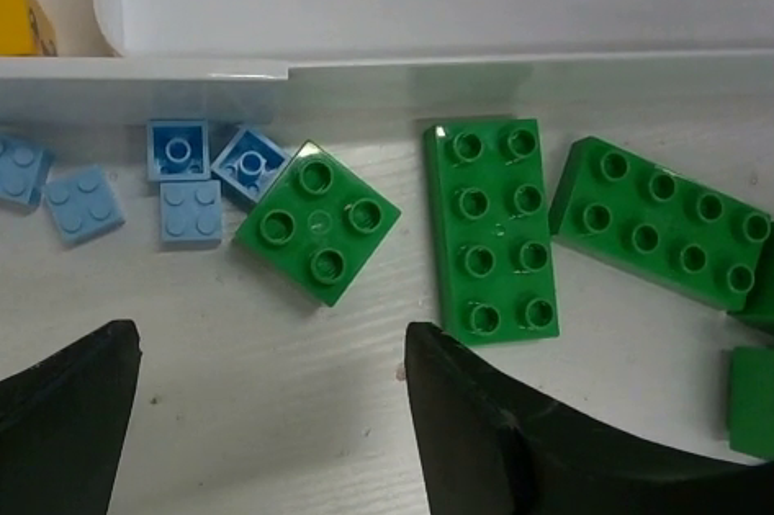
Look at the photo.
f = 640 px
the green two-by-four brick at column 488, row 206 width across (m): 0.03
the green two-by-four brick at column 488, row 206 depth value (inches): 7
